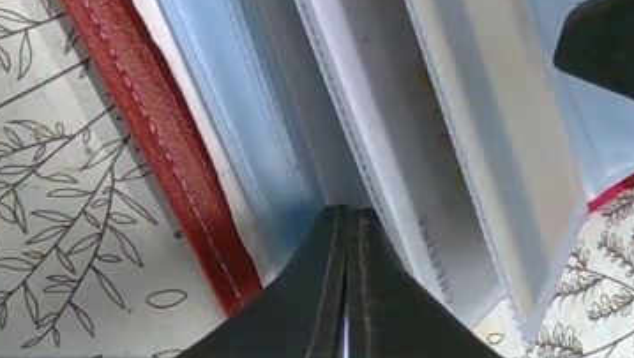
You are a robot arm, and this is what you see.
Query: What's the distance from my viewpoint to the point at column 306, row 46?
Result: 14.4 cm
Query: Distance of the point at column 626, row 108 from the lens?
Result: 17.4 cm
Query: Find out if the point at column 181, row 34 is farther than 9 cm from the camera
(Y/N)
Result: Y
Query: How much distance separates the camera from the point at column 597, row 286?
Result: 19.1 cm
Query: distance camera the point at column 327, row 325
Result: 9.0 cm
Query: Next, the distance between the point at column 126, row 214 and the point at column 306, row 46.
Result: 4.5 cm
